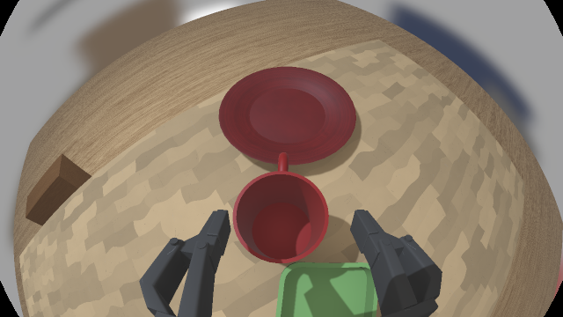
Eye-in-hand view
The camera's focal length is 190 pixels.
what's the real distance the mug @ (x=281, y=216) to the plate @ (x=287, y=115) Just about 15.9 centimeters.
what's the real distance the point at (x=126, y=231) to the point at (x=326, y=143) Just about 32.6 centimeters.
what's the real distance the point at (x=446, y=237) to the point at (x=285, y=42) Just about 258.6 centimeters.
